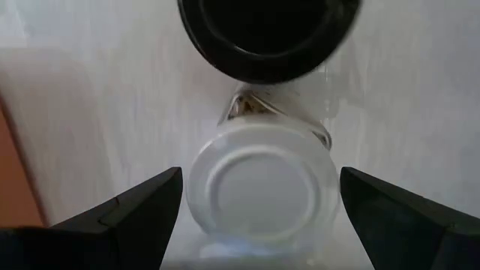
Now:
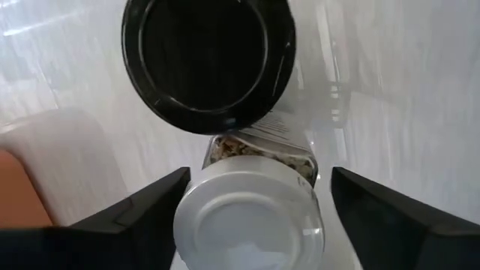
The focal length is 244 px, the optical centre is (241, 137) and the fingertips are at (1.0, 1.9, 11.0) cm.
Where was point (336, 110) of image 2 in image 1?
[328, 101]
